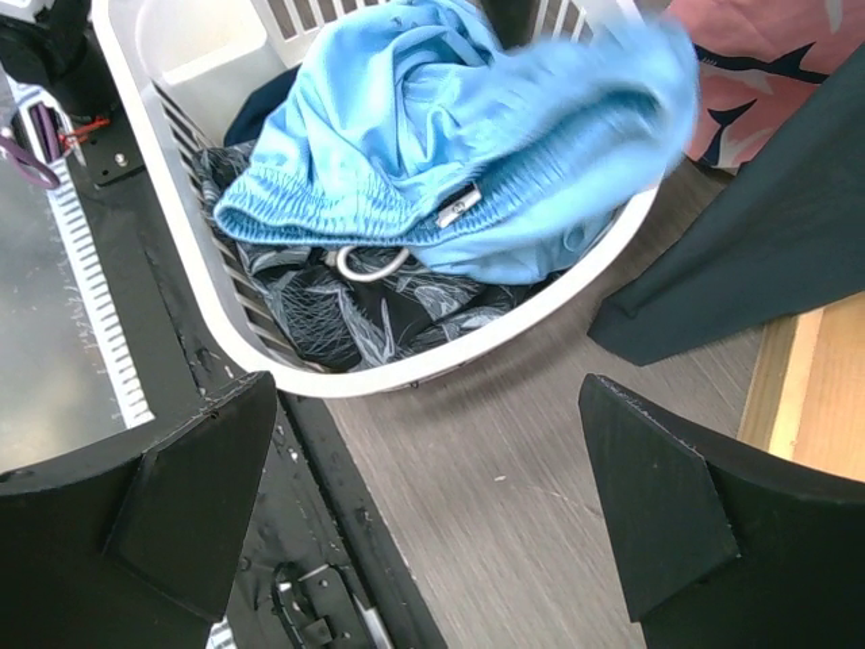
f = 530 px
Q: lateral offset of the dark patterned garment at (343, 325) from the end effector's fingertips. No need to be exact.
left by 0.06 meters

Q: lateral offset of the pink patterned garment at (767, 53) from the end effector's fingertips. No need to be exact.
right by 0.23 meters

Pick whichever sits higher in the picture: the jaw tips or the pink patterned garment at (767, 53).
the pink patterned garment at (767, 53)

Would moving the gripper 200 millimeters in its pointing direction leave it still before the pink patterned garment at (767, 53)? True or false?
true

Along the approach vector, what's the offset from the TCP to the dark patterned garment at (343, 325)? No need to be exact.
0.15 meters

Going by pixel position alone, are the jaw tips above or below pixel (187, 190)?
below

